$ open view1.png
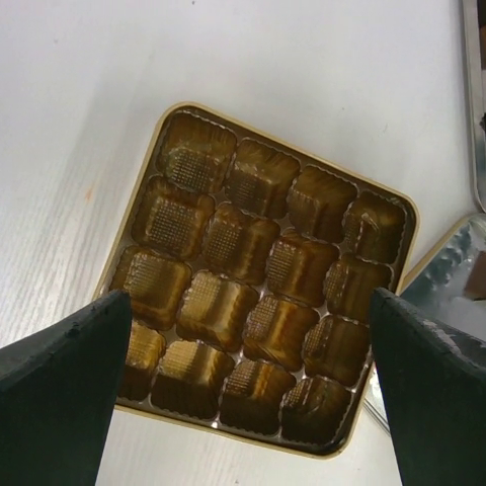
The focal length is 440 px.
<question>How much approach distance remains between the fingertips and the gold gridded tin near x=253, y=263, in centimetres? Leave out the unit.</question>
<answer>10.5</answer>
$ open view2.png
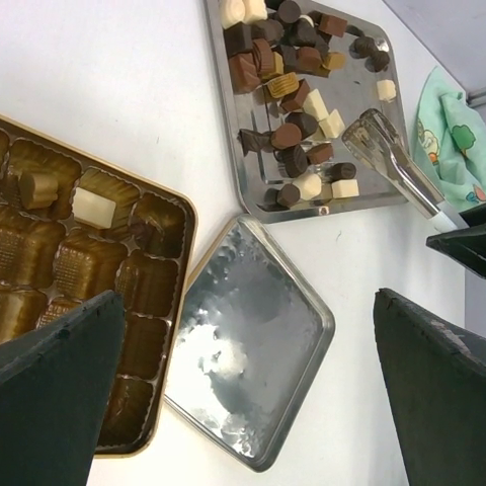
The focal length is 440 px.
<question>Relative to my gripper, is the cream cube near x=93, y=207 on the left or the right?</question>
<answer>left</answer>
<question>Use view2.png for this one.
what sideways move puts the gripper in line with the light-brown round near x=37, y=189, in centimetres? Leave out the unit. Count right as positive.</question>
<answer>-13.4</answer>
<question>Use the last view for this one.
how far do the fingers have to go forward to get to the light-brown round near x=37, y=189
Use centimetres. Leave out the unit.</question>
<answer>12.3</answer>
